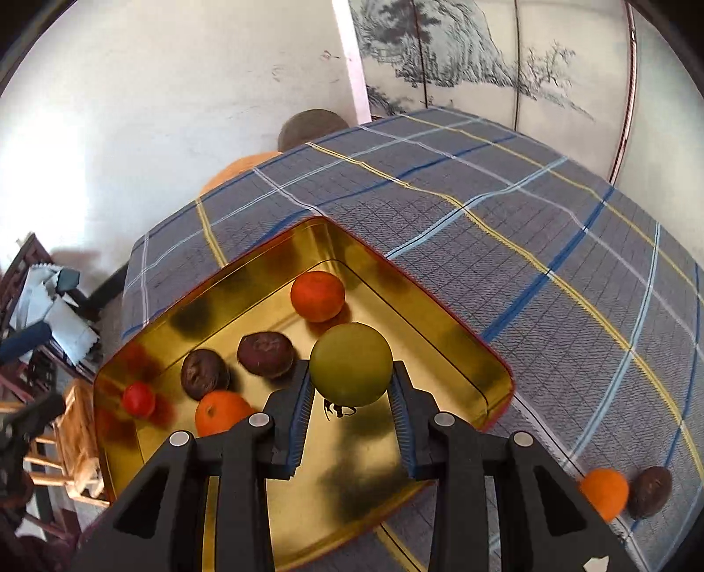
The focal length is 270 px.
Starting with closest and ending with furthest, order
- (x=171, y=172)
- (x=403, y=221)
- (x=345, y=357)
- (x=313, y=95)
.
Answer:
(x=345, y=357) < (x=403, y=221) < (x=171, y=172) < (x=313, y=95)

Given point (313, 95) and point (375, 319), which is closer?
point (375, 319)

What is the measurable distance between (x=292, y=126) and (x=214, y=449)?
63.75 inches

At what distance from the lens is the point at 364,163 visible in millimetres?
339

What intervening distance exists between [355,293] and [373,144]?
29.9 cm

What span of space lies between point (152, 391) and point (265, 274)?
0.137m

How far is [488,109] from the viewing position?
79.1 centimetres

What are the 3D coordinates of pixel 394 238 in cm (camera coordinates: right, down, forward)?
(3.9, -5.4, 23.4)

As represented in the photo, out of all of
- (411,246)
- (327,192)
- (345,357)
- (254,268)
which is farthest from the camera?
(327,192)

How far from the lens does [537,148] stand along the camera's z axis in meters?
0.334

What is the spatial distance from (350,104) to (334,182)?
5.111 ft

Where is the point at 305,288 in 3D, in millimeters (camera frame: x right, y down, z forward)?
(-30, -7, 175)

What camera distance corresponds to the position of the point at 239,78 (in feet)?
3.266

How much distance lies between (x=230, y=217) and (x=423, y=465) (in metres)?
0.341

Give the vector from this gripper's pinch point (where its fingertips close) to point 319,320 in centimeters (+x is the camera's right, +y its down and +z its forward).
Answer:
(-2.2, -2.2, 5.1)

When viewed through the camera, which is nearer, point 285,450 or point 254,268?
point 285,450

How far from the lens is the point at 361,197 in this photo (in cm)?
28.0

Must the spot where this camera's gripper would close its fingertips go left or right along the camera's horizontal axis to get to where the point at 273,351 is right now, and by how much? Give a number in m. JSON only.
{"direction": "left", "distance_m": 0.049}

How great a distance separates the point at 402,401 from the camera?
0.090 metres

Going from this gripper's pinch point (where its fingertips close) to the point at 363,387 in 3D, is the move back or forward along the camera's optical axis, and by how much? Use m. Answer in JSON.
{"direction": "back", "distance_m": 0.028}

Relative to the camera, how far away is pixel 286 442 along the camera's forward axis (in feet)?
0.226

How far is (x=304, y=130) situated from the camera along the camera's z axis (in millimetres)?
1326

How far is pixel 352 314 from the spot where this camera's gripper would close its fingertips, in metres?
0.068

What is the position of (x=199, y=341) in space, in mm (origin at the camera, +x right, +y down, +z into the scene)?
(-124, 35, 197)

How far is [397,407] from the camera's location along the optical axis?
95 millimetres

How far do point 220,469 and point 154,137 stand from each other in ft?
5.323

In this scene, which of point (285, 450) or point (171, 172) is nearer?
point (285, 450)
